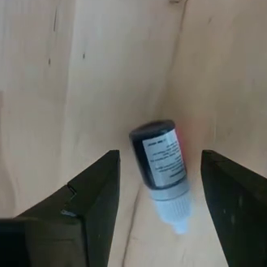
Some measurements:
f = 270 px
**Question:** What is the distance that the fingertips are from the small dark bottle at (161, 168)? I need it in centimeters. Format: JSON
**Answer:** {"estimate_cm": 0.8}

